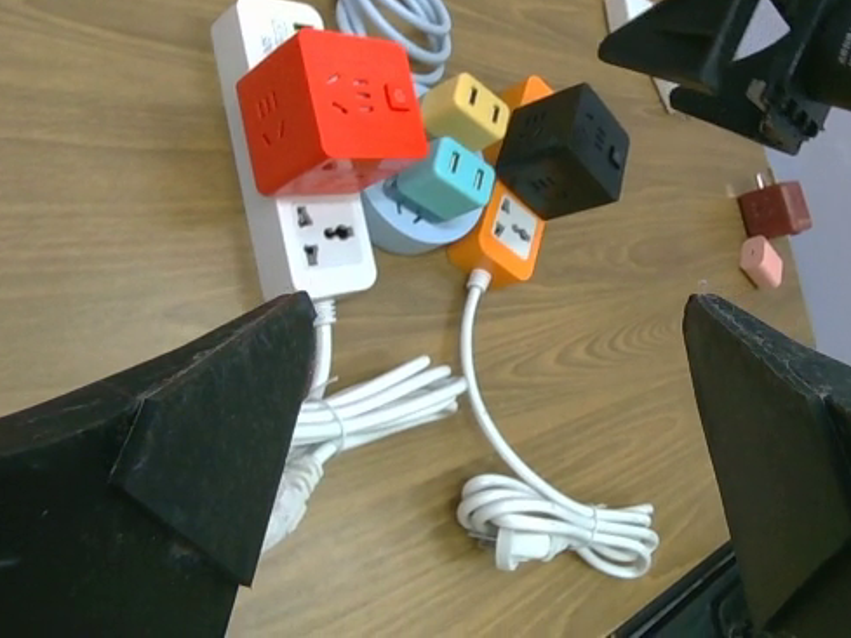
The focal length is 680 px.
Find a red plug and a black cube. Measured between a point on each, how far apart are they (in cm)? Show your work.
Red plug: pixel (329, 106), depth ≈ 28.8 cm
Black cube: pixel (564, 150), depth ≈ 39.9 cm
Offset across the image ≈ 10.6 cm
Depth offset = 39.9 - 28.8 = 11.1 cm
Straight-line distance = √(offset across the image² + depth offset²) = √(10.6² + 11.1²) = 15.3 cm
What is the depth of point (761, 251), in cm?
73.0
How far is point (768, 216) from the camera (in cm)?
74.9
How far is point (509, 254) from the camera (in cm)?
42.9
